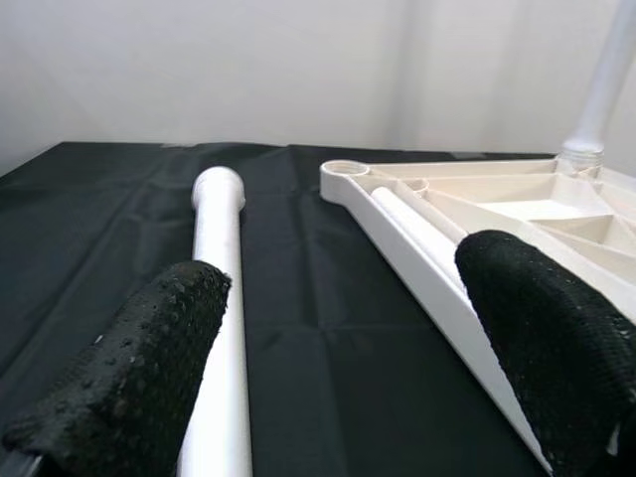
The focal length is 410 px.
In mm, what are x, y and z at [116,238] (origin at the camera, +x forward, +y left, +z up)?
(340, 172, -2)

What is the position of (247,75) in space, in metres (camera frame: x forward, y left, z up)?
(0.586, 0.105, 0.234)

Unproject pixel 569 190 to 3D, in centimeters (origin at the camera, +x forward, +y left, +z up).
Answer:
(46.7, -28.9, 5.4)

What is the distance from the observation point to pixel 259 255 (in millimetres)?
332

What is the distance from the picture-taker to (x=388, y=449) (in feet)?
0.62

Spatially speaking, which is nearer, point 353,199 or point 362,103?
point 353,199

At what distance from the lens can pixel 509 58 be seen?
2.029ft

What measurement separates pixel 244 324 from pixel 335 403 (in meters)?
0.08

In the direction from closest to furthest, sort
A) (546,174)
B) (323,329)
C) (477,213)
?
(323,329)
(477,213)
(546,174)

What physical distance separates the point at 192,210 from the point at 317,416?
0.26 metres

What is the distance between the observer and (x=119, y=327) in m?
0.07

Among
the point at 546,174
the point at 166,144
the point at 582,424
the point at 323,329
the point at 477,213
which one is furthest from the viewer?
the point at 166,144

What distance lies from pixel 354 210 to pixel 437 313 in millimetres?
164

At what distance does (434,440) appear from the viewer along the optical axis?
0.643 feet

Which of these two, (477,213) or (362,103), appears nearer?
(477,213)

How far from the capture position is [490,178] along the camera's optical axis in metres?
0.45

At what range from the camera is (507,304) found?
0.08m

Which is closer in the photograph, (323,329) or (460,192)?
(323,329)

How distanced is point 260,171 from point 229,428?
0.37 metres

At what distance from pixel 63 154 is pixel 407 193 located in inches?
17.87

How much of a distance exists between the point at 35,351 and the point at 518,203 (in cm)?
45.4

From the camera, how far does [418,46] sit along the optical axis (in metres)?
0.60

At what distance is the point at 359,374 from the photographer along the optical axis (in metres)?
0.23
